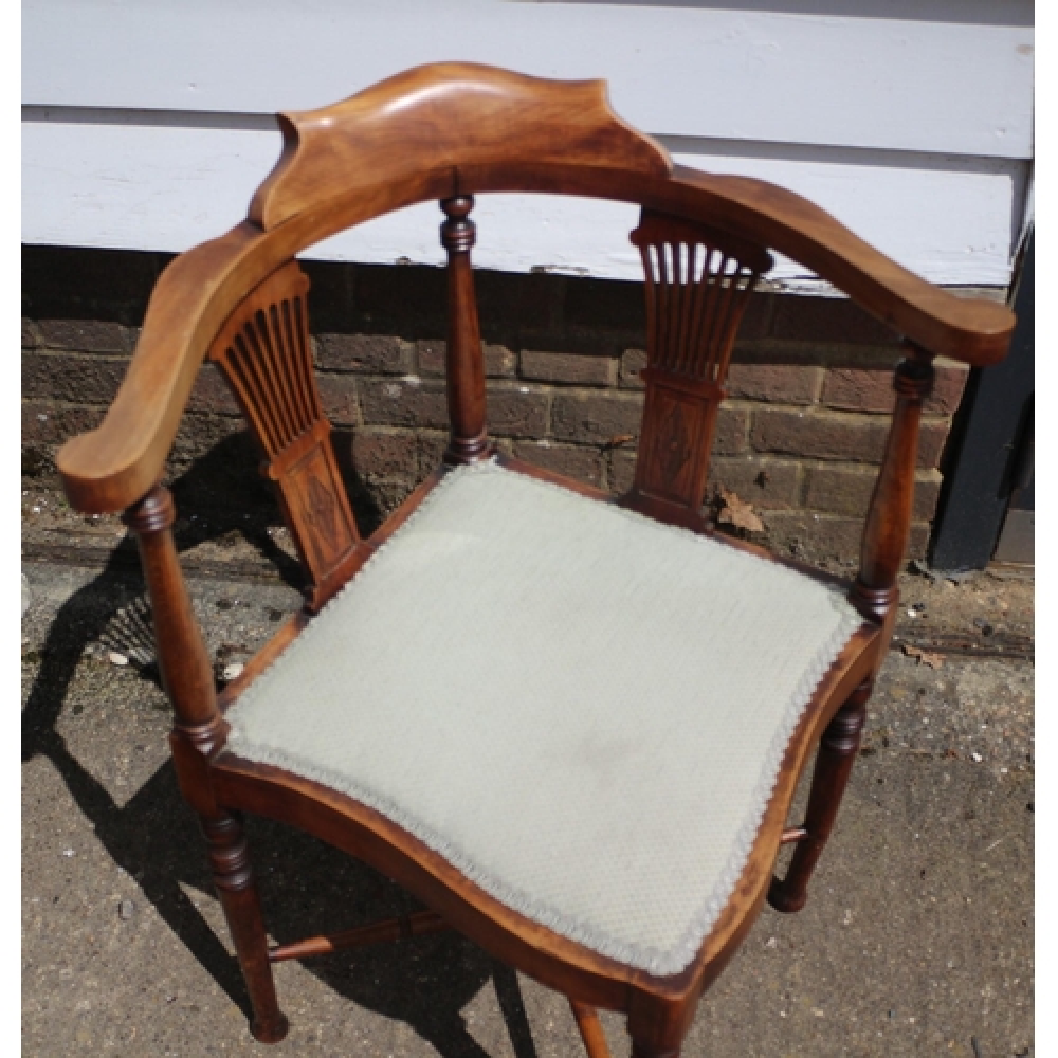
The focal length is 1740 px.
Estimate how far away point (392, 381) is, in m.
1.95
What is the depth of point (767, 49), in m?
1.65
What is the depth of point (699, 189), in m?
1.41
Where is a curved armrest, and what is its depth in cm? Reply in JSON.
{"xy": [466, 157], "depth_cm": 144.6}
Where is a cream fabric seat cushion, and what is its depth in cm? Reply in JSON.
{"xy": [559, 705], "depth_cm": 136.6}
